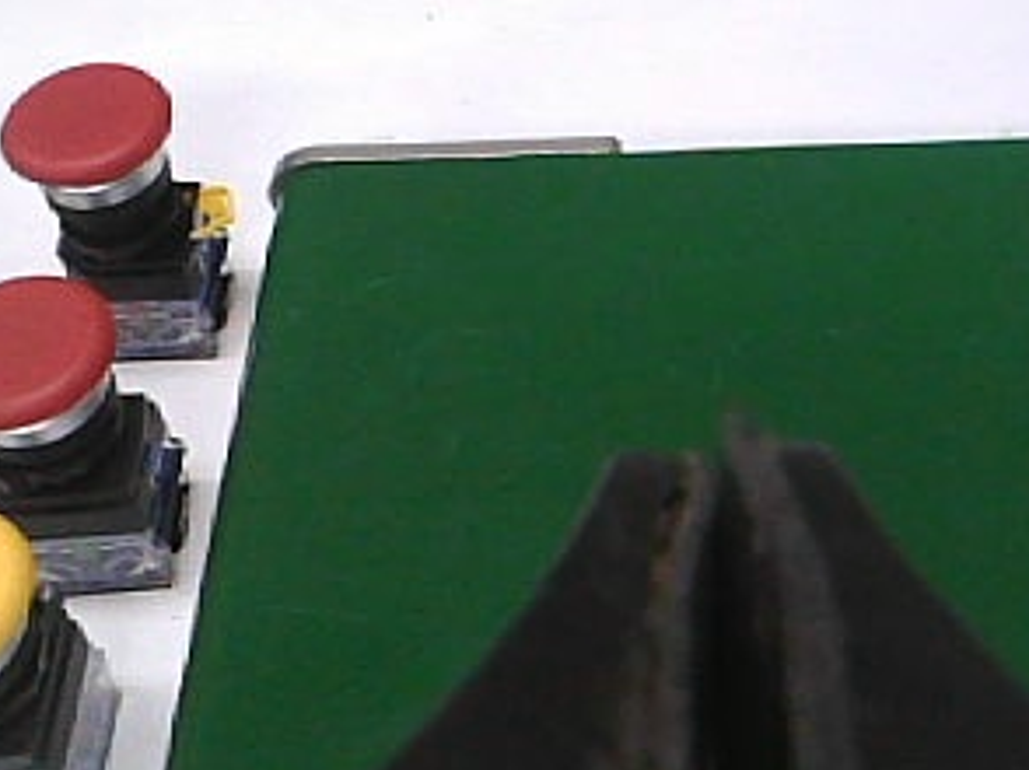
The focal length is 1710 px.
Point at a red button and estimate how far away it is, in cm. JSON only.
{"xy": [85, 124], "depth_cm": 39.2}
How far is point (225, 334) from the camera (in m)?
0.445
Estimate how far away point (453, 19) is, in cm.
52.7
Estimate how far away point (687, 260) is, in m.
0.369
